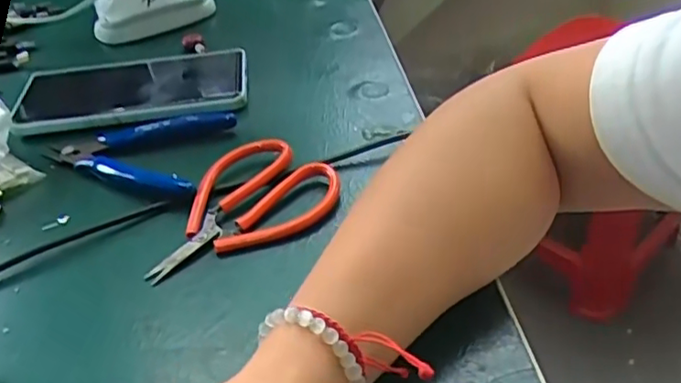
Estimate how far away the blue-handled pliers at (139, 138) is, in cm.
40.0
